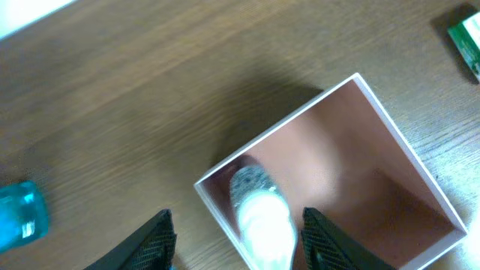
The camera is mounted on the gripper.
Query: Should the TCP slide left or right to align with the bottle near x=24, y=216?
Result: left
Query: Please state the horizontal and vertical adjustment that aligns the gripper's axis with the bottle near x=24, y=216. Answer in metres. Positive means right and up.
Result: (-0.262, -0.145)
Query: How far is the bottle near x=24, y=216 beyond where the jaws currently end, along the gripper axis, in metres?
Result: 0.148
